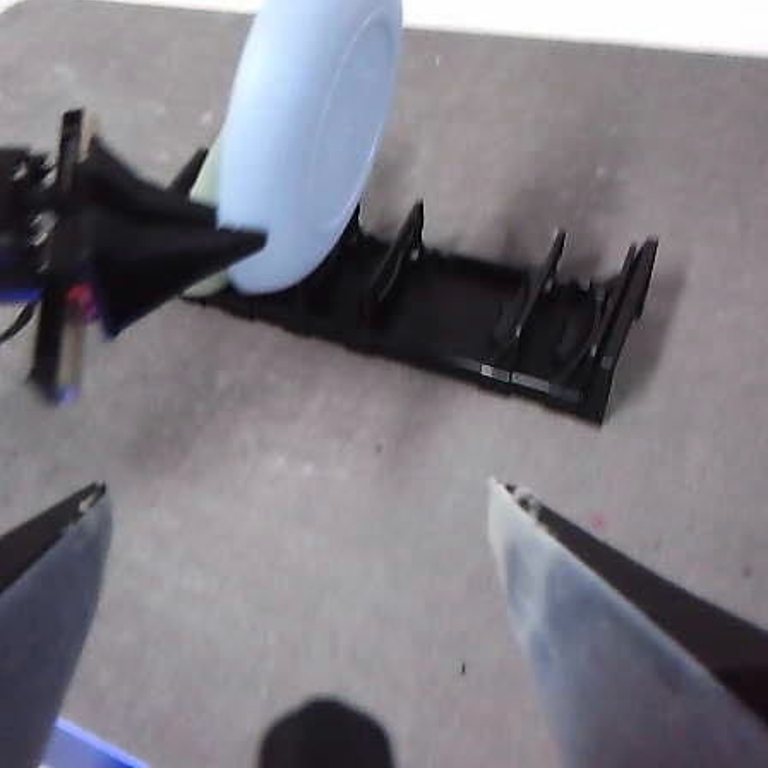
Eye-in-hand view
**Distance and direction, both horizontal and vertical, from the gripper's aim to the plate at (311, 108)? Round it.**
left 0 inches, up 2 inches

**How far is the plate at (311, 108) from where the picture was taken? Round it.**
15 inches

